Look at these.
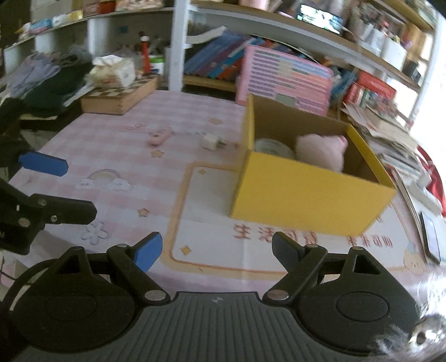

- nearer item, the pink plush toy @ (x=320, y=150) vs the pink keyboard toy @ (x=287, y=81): The pink plush toy.
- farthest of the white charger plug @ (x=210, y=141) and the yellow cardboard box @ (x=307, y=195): The white charger plug.
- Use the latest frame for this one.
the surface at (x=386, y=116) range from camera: 55 centimetres.
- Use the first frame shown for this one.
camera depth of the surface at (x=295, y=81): 60 centimetres.
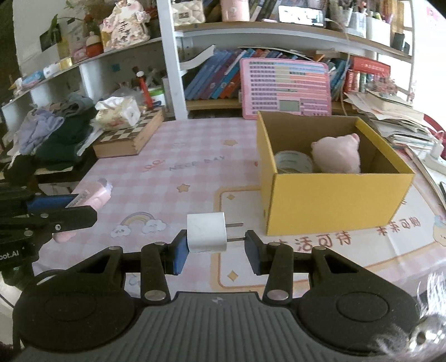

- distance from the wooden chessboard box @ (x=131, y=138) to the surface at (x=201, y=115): 31 centimetres.
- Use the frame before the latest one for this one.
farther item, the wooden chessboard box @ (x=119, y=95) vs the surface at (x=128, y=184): The wooden chessboard box @ (x=119, y=95).
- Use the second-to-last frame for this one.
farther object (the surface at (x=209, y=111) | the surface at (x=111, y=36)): The surface at (x=111, y=36).
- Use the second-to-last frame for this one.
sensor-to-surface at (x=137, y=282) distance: 6 centimetres.
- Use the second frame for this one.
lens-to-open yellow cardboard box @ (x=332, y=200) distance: 25 centimetres.
